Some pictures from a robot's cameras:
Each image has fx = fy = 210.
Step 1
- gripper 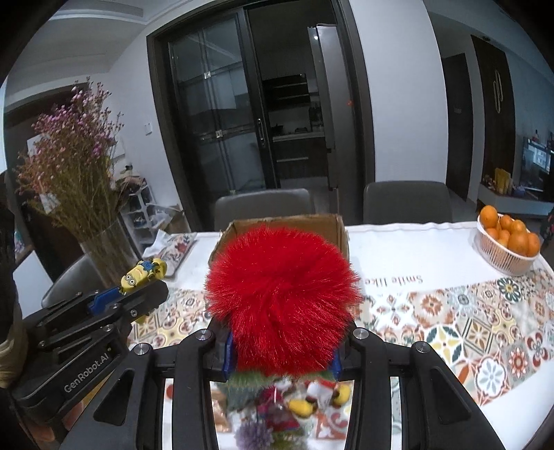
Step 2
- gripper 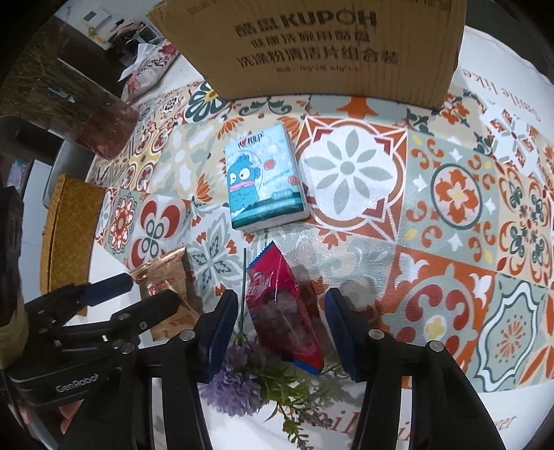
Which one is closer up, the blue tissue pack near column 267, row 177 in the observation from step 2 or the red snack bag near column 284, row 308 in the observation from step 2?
red snack bag

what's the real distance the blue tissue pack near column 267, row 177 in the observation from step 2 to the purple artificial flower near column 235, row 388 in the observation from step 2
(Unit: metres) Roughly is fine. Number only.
0.13

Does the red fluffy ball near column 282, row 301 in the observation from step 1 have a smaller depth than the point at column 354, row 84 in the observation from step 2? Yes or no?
Yes

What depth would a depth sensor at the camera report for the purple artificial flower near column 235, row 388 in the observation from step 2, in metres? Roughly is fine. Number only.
0.09

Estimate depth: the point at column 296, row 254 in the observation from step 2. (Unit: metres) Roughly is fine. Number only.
0.15

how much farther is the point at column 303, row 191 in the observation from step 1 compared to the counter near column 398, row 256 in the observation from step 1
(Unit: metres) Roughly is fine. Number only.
0.20

